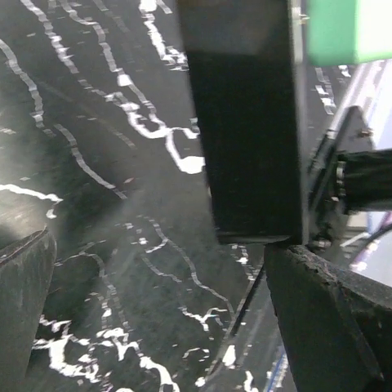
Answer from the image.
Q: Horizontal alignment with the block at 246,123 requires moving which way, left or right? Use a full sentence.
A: With the gripper as reference, the block at 246,123 sits to the right.
